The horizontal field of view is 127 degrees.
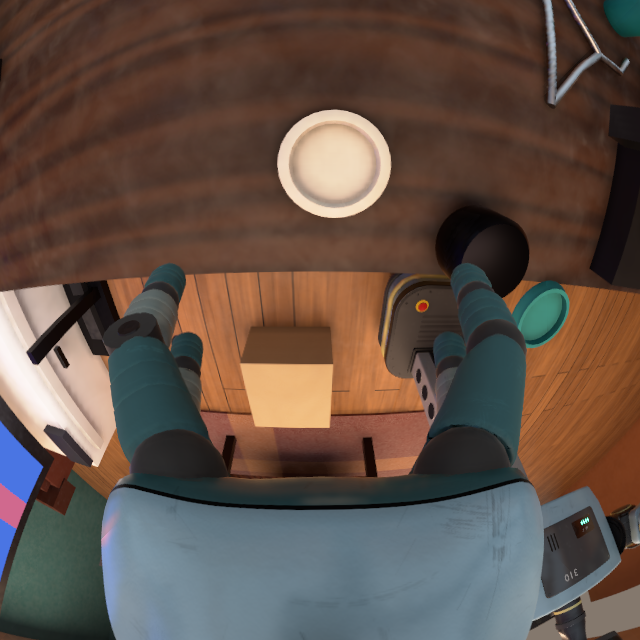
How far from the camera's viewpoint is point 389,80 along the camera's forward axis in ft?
0.62

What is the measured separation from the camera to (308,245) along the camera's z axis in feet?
0.93

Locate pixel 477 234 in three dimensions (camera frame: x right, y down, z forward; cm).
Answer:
(13.5, -7.3, 21.6)

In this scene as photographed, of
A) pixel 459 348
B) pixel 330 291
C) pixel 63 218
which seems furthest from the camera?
pixel 330 291

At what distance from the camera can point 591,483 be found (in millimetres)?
3183

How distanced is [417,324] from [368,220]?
0.79 m

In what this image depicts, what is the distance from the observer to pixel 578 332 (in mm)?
1357

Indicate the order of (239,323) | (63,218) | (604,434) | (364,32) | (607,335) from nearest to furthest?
(364,32) < (63,218) < (239,323) < (607,335) < (604,434)

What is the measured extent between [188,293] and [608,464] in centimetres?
671.3

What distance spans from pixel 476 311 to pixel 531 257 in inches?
11.89

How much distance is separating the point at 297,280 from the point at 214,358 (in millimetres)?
615

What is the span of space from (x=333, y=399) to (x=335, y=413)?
0.431 feet

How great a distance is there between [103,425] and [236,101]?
1906mm

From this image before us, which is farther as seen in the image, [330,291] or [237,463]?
[237,463]

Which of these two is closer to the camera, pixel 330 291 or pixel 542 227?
pixel 542 227

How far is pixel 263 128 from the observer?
217 millimetres

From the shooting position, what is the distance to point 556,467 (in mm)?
2723

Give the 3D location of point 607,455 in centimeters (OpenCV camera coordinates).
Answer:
(528.8, 249.2, 299.3)

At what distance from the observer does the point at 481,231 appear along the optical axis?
214 millimetres

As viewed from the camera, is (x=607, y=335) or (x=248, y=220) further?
(x=607, y=335)

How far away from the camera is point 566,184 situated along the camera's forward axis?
0.23m

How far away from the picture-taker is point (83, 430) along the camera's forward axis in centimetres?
112.8

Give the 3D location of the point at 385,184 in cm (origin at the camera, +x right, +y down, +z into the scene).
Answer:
(5.9, -12.2, 23.6)
